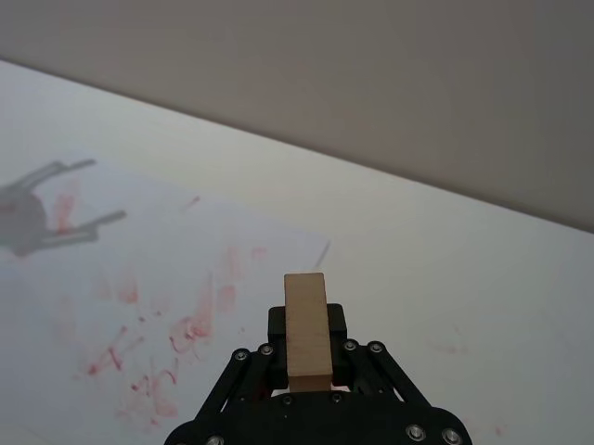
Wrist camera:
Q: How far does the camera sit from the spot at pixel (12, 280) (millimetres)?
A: 264
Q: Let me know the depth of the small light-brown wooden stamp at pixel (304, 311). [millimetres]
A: 148
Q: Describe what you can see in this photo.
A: A black gripper at the bottom of the view is holding a light-brown wooden block. Behind it is a pale surface with faint red marks and smudges, and a grey shadow falls on the left. A plain greyish wall runs across the top.
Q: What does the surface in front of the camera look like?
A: It is a plain white surface with red smudges and scribbles on it.
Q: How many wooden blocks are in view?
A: There is one wooden block.
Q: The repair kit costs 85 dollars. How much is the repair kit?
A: 85 dollars
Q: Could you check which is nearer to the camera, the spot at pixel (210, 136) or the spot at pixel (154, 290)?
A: spot at pixel (154, 290)
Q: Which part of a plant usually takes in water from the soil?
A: The roots usually take in water from the soil.
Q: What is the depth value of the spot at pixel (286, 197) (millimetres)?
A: 347
